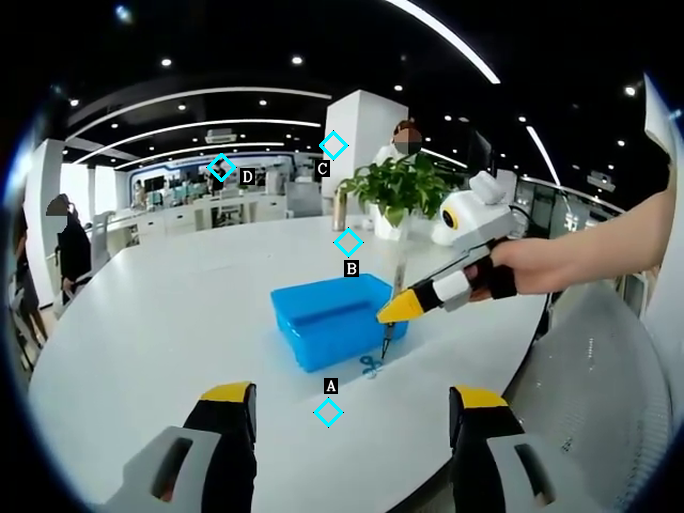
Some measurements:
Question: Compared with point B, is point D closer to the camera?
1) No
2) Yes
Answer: 1) No

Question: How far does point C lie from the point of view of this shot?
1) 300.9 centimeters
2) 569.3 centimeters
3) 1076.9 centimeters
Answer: 1) 300.9 centimeters

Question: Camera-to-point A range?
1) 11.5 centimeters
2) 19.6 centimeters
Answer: 2) 19.6 centimeters

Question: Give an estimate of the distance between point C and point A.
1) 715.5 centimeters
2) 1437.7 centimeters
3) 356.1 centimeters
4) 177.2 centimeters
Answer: 3) 356.1 centimeters

